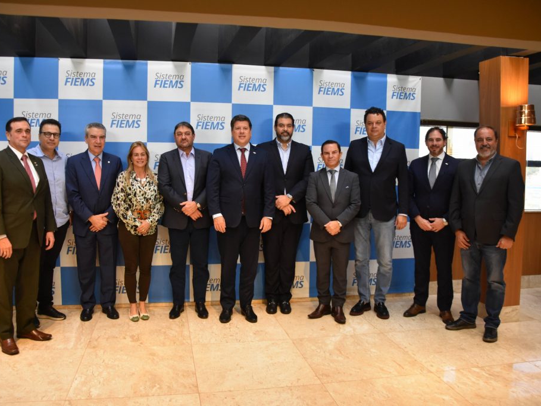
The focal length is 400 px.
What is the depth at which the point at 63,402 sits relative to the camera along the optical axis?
2.29 meters

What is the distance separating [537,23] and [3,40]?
386 cm

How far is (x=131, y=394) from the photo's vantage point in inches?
94.4

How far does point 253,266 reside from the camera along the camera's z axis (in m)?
3.75

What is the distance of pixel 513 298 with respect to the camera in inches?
154

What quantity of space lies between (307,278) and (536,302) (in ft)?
8.42

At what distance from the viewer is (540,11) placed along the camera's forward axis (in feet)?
4.28

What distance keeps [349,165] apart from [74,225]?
2.67 m

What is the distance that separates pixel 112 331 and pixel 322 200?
2.15 metres

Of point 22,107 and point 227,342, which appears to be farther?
point 22,107

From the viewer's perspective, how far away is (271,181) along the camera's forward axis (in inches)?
145

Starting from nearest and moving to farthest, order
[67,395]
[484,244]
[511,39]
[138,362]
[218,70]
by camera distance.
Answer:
[511,39]
[67,395]
[138,362]
[484,244]
[218,70]

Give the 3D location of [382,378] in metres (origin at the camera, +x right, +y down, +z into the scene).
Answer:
(0.74, 1.16, 2.68)

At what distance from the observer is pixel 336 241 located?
12.1 ft

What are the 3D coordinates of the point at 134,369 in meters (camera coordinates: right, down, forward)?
(-0.93, 1.13, 2.71)

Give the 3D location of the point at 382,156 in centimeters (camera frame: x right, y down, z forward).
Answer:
(104, -43, 379)

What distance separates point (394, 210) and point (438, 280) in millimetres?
785

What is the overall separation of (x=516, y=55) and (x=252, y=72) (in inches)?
99.5

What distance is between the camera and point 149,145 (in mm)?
4008

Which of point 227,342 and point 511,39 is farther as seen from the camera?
point 227,342

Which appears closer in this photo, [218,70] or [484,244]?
[484,244]

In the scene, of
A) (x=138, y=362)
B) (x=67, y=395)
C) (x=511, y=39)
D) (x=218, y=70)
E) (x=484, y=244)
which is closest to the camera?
(x=511, y=39)

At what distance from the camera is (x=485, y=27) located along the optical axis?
1.29 m
